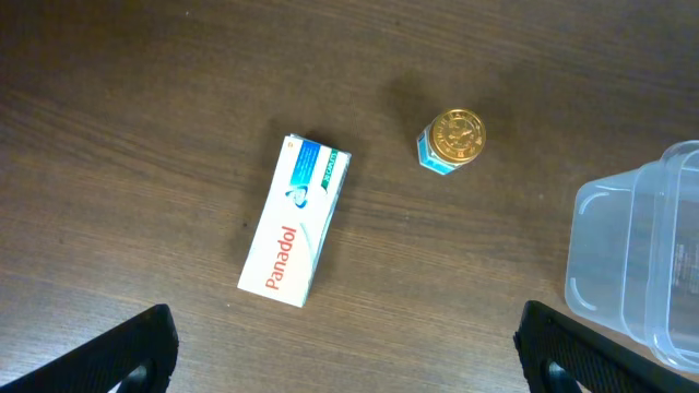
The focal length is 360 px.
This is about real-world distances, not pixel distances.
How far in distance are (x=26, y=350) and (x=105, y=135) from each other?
0.587 feet

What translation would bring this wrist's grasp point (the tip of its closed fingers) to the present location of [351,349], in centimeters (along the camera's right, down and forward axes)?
(0.1, 8.9, 18.9)

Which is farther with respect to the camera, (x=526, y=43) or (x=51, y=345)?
(x=526, y=43)

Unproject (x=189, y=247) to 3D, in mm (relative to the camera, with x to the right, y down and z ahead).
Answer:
(-131, 40, 287)

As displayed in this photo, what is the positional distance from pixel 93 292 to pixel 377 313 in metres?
0.228

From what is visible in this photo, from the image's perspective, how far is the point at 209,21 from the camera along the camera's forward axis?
30.9cm

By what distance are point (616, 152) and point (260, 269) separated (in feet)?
1.045

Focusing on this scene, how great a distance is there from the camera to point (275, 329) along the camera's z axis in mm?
284

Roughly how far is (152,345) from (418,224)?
0.237m

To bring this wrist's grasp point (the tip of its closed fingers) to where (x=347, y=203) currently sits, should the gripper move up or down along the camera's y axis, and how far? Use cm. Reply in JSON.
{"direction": "up", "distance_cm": 2.9}

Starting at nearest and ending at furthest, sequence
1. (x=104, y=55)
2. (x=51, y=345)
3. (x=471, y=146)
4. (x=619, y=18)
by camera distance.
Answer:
(x=471, y=146) < (x=51, y=345) < (x=104, y=55) < (x=619, y=18)

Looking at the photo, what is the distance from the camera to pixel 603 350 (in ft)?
0.218

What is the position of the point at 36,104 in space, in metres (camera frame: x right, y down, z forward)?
(-0.265, -0.079, 0.295)

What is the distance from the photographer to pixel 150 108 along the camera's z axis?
0.979ft

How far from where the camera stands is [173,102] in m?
0.300

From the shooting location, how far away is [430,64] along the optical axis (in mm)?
312

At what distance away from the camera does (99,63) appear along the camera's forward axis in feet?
0.988

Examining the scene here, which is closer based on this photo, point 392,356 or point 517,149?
point 392,356

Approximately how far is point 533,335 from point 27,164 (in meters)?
0.377

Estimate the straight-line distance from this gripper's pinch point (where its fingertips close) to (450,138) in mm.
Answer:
190

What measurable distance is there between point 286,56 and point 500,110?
0.634 feet

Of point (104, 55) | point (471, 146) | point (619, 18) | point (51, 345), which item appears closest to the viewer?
point (471, 146)

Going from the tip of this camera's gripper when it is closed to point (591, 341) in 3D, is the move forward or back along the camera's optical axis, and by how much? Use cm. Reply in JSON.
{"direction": "back", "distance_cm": 2.5}

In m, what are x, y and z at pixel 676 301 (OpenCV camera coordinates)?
(0.275, 0.088, 0.296)

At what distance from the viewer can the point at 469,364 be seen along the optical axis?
0.940ft

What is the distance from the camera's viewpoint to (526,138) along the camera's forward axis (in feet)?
1.011
